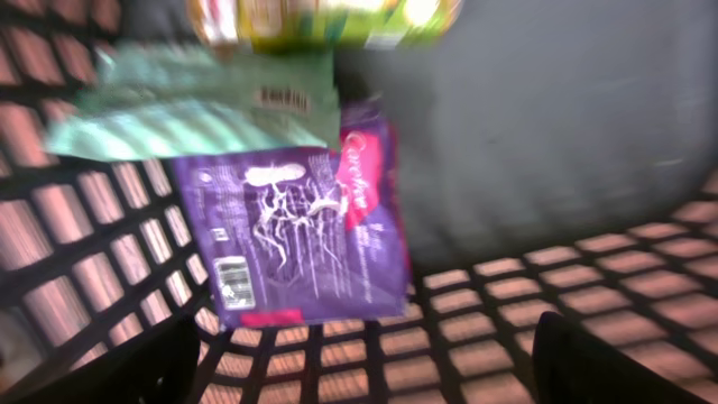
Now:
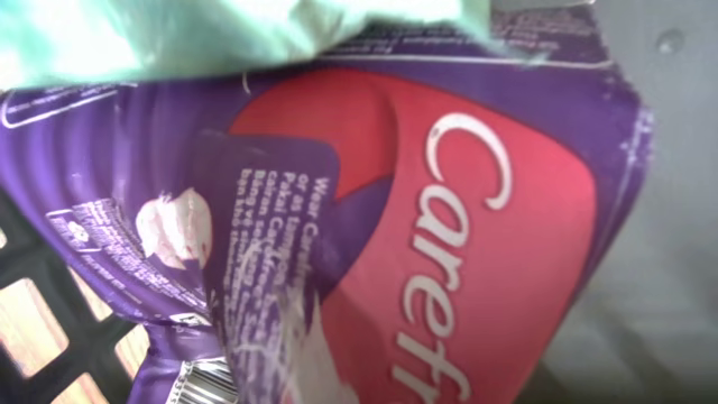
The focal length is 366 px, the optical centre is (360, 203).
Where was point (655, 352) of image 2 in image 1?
[462, 241]
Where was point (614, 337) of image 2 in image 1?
[442, 235]
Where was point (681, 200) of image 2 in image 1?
[455, 164]
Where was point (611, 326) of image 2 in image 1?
[439, 229]
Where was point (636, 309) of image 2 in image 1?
[448, 219]
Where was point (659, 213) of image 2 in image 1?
[447, 171]
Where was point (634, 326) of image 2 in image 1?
[449, 228]
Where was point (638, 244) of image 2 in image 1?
[442, 186]
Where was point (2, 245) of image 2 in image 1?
[147, 201]
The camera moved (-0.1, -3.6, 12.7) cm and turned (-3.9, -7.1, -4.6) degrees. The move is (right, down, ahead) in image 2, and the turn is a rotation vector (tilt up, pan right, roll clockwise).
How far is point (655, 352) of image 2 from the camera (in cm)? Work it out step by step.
Match in image 1: (462, 241)
Lens distortion: small
With the camera's turn undone = (462, 241) rotated by (3.9, 7.1, 4.6) degrees = (510, 227)
Disparity in x = 510 - 655 = -145 px
Pixels from centre = 510 - 360 = 150 px
Depth = (focal length × move right - pixels from centre × move ahead) / disparity = (366 × (-0.1) - 150 × 12.7) / (-145) = (-36.6 - 1905) / (-145) = -1941.6 / (-145) = 13.4 cm
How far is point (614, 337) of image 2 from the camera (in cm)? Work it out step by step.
Match in image 1: (442, 235)
Lens distortion: small
With the camera's turn undone = (442, 235) rotated by (3.9, 7.1, 4.6) degrees = (489, 219)
Disparity in x = 489 - 614 = -125 px
Pixels from centre = 489 - 360 = 129 px
Depth = (focal length × move right - pixels from centre × move ahead) / disparity = (366 × (-0.1) - 129 × 12.7) / (-125) = (-36.6 - 1638.3) / (-125) = -1674.9 / (-125) = 13.4 cm
